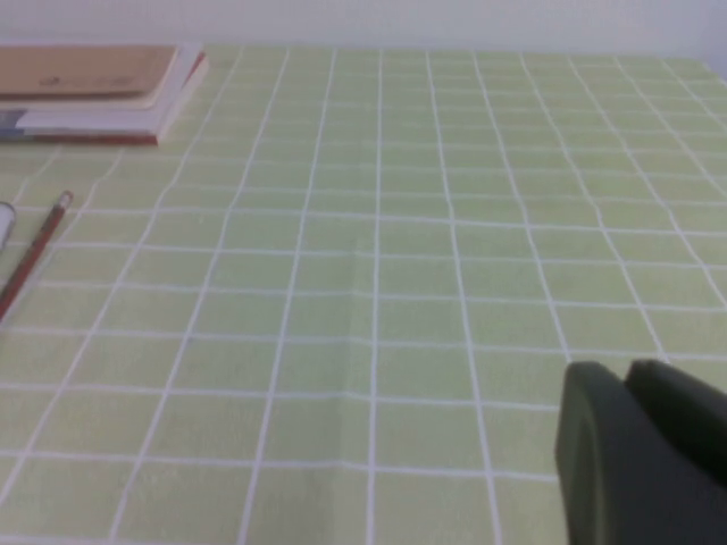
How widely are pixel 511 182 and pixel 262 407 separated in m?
0.259

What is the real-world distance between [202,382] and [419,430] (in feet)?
0.334

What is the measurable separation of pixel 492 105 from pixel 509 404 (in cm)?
35.1

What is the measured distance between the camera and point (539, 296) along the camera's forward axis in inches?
14.62

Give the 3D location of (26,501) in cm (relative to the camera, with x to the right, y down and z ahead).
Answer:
(-12.5, 8.5, 26.5)

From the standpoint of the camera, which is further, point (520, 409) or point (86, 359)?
point (86, 359)

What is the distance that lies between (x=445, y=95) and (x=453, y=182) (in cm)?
15.9

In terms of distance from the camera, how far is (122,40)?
2.317ft

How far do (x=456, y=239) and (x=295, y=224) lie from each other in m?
0.099

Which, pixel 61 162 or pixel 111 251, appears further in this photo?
pixel 61 162

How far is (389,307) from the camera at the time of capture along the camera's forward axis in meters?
0.362

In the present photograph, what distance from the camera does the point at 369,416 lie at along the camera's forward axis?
301 mm

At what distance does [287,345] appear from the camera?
337 millimetres

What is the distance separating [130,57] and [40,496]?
0.420m

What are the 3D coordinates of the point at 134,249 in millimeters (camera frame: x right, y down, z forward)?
(-128, -18, 402)

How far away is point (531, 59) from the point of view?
26.88 inches

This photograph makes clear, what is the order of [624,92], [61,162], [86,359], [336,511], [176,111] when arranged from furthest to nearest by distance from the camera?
[624,92] > [176,111] > [61,162] > [86,359] > [336,511]

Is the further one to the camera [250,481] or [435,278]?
[435,278]

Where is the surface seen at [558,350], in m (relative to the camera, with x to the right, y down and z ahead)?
(0.100, 0.034, 0.337)

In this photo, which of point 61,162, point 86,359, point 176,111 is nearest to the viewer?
point 86,359

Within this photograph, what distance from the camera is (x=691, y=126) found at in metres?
0.560

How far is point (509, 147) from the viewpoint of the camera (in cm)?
52.2

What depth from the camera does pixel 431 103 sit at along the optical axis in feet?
1.923
